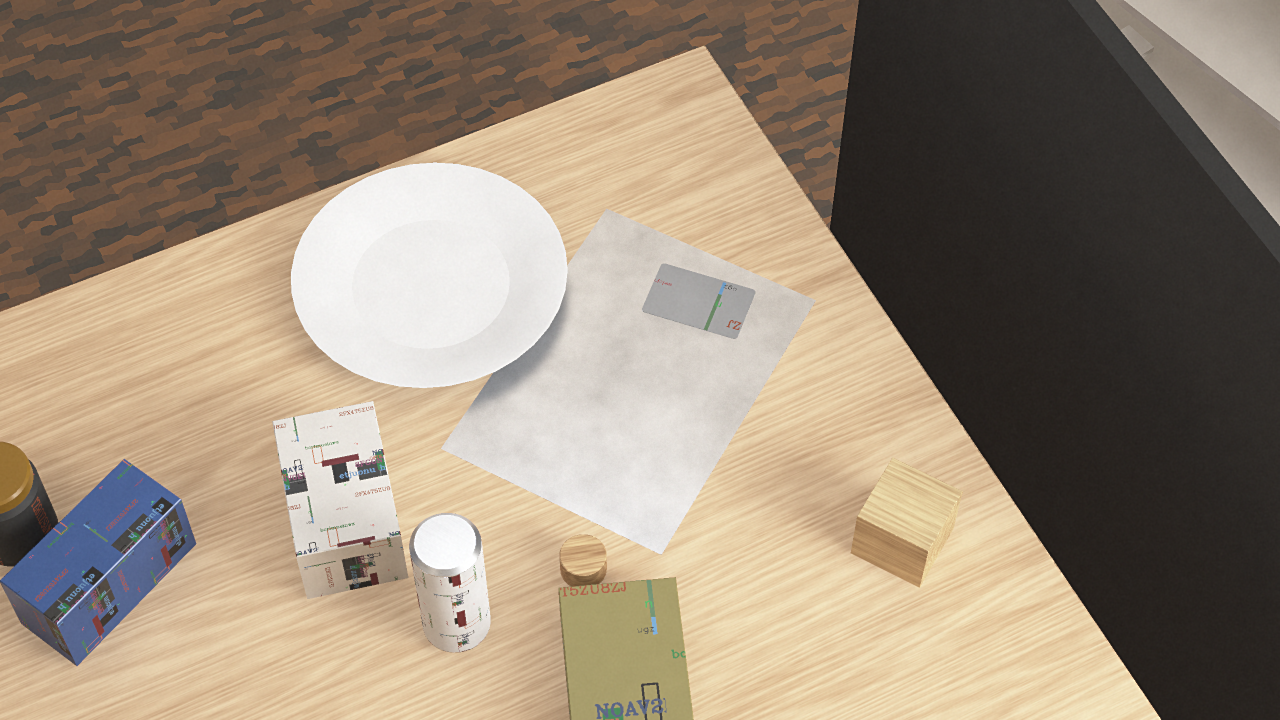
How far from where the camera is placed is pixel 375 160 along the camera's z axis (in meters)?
2.751

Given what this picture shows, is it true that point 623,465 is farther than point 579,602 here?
Yes

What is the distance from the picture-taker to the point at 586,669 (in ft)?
5.482

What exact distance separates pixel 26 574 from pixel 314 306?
1.134 feet

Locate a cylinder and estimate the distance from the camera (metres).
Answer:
(583,560), 1.736 metres

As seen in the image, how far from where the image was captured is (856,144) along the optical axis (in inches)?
89.84

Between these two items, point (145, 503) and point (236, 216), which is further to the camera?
point (236, 216)

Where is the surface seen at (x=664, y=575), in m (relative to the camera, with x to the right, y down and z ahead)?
(0.019, 0.170, 1.757)

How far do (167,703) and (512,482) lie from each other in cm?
32.3

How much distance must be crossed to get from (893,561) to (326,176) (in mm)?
1217

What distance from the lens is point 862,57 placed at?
218.2 centimetres

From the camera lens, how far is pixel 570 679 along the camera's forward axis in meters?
1.666

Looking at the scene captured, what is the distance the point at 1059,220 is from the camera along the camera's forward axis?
6.311 ft

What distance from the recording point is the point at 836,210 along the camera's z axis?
2.406 metres

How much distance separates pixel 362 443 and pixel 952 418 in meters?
0.486

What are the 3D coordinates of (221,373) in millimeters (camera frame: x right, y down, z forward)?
(-350, 11, 1859)

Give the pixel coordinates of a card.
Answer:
[698, 301]

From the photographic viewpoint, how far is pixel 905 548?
5.629 ft

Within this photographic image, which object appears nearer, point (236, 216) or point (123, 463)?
point (123, 463)
